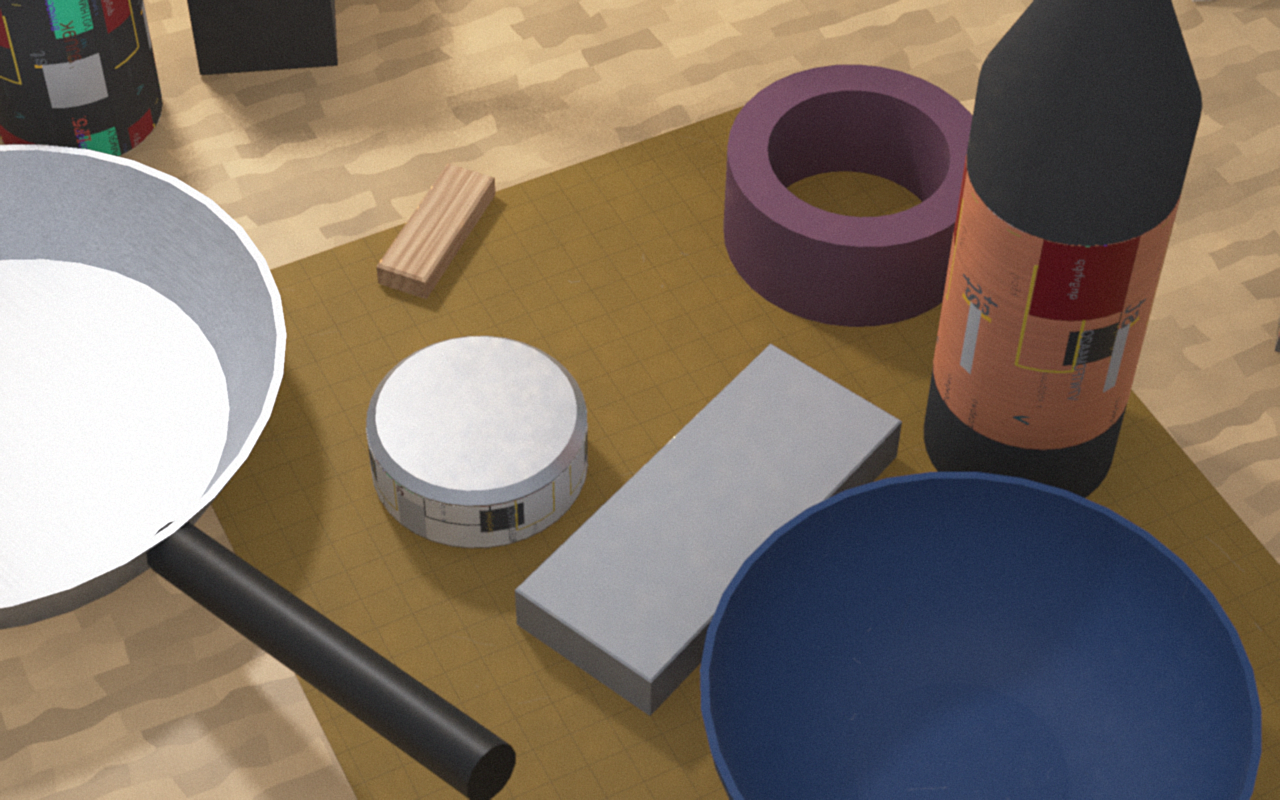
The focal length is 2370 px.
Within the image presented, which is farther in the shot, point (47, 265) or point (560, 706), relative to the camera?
point (47, 265)

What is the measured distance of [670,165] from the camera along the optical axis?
1.049 m

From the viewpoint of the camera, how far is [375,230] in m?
1.022

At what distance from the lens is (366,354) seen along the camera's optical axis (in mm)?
975

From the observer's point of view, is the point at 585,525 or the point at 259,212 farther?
the point at 259,212

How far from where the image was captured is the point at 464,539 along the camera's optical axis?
2.959ft

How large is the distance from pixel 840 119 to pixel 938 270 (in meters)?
0.090

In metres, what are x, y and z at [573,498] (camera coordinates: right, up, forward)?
(-0.026, -0.038, 0.918)

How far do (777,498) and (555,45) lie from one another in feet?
0.983

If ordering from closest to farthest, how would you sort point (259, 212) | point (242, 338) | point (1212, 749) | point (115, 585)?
point (1212, 749) < point (115, 585) < point (242, 338) < point (259, 212)

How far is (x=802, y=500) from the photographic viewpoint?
89.8cm

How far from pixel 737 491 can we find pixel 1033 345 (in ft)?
0.418

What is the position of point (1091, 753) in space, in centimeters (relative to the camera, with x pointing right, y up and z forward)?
(16.1, -12.6, 84.8)

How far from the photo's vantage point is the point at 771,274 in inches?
38.70

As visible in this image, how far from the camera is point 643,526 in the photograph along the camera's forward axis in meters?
0.890

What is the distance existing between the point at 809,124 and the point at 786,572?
24.4cm

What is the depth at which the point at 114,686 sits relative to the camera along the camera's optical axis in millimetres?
870
